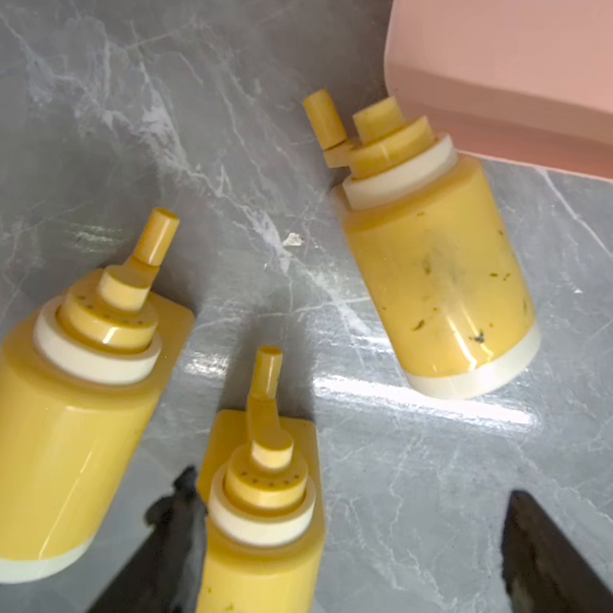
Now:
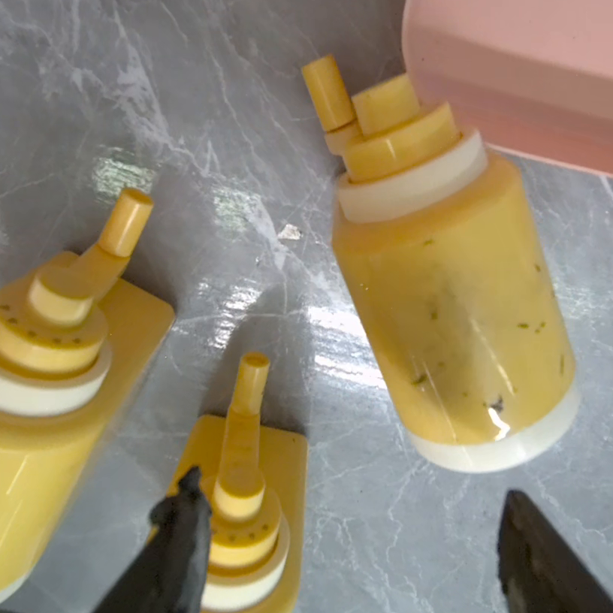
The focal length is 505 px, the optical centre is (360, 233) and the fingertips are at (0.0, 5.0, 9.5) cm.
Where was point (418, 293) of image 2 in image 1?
[414, 255]
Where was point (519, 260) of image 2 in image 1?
[487, 226]
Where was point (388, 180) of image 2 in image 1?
[384, 174]
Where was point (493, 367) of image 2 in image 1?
[474, 307]
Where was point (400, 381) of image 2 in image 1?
[403, 330]
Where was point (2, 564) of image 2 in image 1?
[78, 523]
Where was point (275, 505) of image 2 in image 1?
[301, 462]
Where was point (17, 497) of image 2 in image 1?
[93, 456]
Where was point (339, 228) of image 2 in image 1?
[346, 217]
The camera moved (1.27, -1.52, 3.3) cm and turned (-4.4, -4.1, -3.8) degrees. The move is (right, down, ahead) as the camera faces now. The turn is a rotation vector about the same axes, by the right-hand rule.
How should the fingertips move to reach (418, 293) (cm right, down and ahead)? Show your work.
Match in image 1: (414, 255)
Lens distortion: small
Corrected for the turn = (414, 255) rotated by (4.4, 4.1, 3.8) degrees = (451, 221)
Parallax in y = 221 - 293 = -72 px
Pixels from centre = 221 - 233 = -12 px
Depth = (focal length * move down - pixels from centre * move ahead) / parallax = (505 * (-1.52) - (-12) * 3.3) / (-72) = (-767.6 - (-39.6)) / (-72) = -728 / (-72) = 10.1 cm
Right of the camera = (x - centre x) * depth / focal length = (418 - 360) * 10.1 / 505 = 1.2 cm
Down from the camera = (y - centre y) * depth / focal length = (293 - 233) * 10.1 / 505 = 1.2 cm
Offset = (right, down, depth) - fingertips = (1.2, 1.2, 10.1) - (0.0, 5.0, 9.5) = (1.2, -3.8, 0.6) cm
Would closing now pinch that exact spot? no
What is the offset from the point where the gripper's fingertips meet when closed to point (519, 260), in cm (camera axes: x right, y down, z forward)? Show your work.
Match in image 1: (487, 226)
Lens distortion: small
Corrected for the turn = (487, 226) rotated by (4.4, 4.1, 3.8) degrees = (528, 196)
Parallax in y = 196 - 260 = -64 px
Pixels from centre = 196 - 233 = -37 px
Depth = (focal length * move down - pixels from centre * move ahead) / parallax = (505 * (-1.52) - (-37) * 3.3) / (-64) = (-767.6 - (-122.1)) / (-64) = -645.5 / (-64) = 10.1 cm
Right of the camera = (x - centre x) * depth / focal length = (519 - 360) * 10.1 / 505 = 3.2 cm
Down from the camera = (y - centre y) * depth / focal length = (260 - 233) * 10.1 / 505 = 0.5 cm
Offset = (right, down, depth) - fingertips = (3.2, 0.5, 10.1) - (0.0, 5.0, 9.5) = (3.2, -4.5, 0.6) cm
Would closing now pinch that exact spot? no
